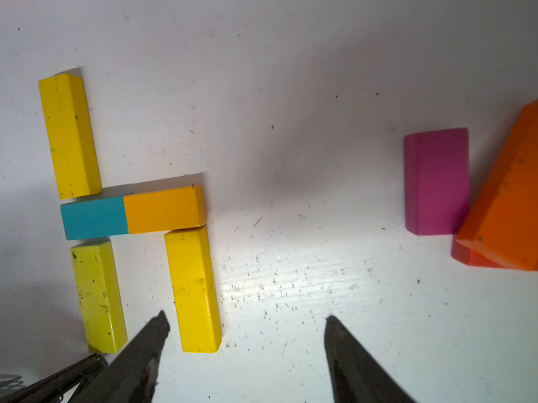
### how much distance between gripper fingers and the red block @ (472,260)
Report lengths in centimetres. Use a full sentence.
The gap between the jaw tips and the red block @ (472,260) is about 14.9 centimetres.

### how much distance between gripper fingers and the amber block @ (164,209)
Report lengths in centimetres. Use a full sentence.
The gap between the jaw tips and the amber block @ (164,209) is about 10.2 centimetres.

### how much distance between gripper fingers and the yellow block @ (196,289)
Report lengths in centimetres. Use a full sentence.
The gap between the jaw tips and the yellow block @ (196,289) is about 8.4 centimetres.

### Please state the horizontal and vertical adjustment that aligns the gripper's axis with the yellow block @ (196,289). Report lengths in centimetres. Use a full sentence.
The in-plane displacement from the gripper axis to the yellow block @ (196,289) amounts to 3.4 centimetres left and 4.5 centimetres down.

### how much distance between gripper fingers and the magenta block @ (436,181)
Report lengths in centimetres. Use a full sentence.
The gap between the jaw tips and the magenta block @ (436,181) is about 14.0 centimetres.

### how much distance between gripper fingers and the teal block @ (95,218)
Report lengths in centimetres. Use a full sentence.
The gap between the jaw tips and the teal block @ (95,218) is about 14.8 centimetres.

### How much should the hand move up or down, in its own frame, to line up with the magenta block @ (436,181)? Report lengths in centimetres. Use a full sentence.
For the arm to point straight at the magenta block @ (436,181), its up/down shift in the gripper's own frame is 3.6 centimetres up.

